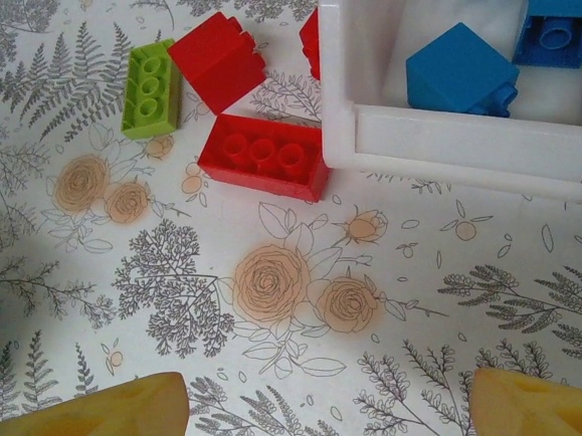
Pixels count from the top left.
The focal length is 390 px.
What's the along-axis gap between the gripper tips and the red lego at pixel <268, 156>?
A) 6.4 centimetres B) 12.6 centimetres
B
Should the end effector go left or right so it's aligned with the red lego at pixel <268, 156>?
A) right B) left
B
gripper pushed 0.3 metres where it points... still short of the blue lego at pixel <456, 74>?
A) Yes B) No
B
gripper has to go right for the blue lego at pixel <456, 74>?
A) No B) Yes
B
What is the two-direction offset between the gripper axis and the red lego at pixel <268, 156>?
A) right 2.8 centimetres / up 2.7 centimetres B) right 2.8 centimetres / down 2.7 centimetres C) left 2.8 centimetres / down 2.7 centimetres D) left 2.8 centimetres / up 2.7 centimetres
D
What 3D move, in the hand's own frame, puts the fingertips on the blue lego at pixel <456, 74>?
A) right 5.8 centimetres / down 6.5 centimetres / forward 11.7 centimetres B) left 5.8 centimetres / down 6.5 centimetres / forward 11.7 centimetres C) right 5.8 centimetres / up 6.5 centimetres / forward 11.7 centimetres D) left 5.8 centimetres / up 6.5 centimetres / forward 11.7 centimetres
C
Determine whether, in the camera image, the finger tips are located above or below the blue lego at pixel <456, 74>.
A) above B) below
B
